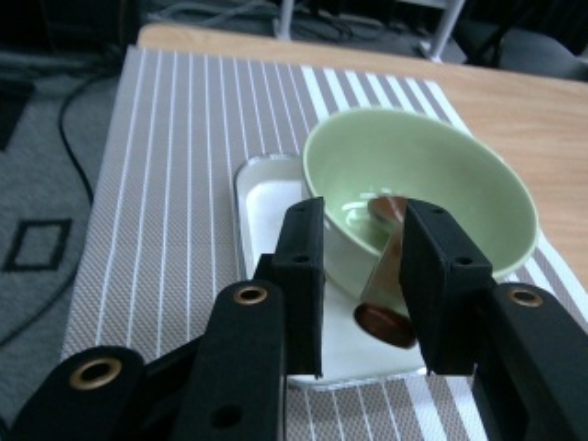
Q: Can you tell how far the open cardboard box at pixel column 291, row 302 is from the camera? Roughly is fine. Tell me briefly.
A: I can't see the open cardboard box here.
Q: What depth does the camera see the pale green ceramic bowl at pixel column 419, row 190 at? Roughly is fine. Tell me briefly.
A: That's 0.25 metres.
Q: Is the spot at pixel column 489, row 21 less than 1 metre out from the lens? Write 1 for yes and 0 for no.
A: 0
